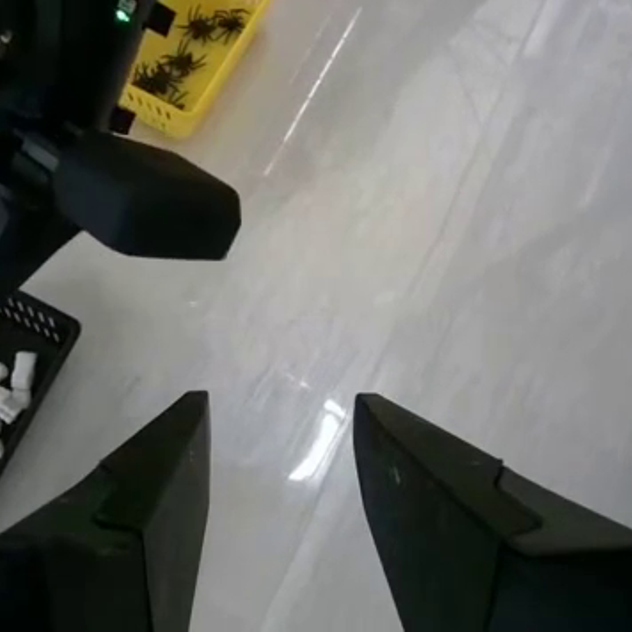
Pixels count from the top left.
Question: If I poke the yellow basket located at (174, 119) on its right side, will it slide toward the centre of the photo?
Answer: no

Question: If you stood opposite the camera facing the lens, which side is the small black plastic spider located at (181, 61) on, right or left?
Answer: right

